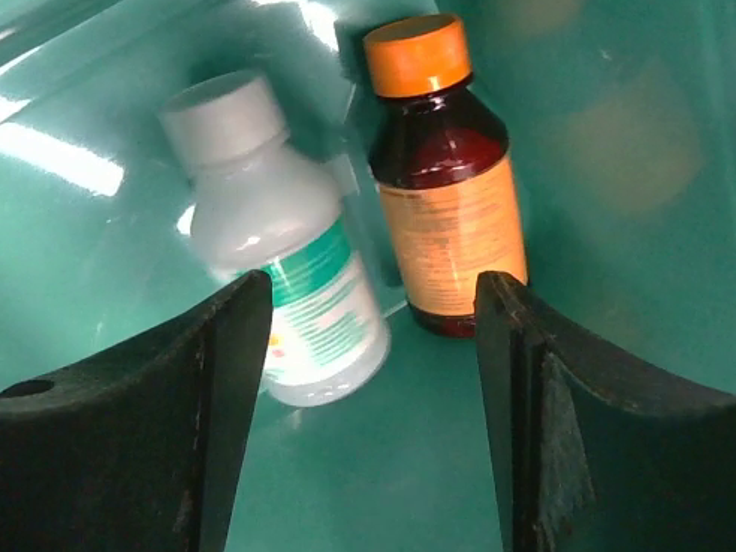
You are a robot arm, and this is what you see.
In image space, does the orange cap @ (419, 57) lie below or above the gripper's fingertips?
The orange cap @ (419, 57) appears above the gripper's fingertips in the photo.
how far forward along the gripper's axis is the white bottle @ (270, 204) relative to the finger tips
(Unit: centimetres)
2.4 cm forward.
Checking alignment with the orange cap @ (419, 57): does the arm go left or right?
My answer: right.
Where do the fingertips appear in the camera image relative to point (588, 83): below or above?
The fingertips appear below point (588, 83) in the camera image.
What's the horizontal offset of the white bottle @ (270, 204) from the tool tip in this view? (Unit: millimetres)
From here, 29 mm to the left.
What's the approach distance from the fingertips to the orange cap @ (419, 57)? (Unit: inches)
The orange cap @ (419, 57) is 2.1 in ahead.
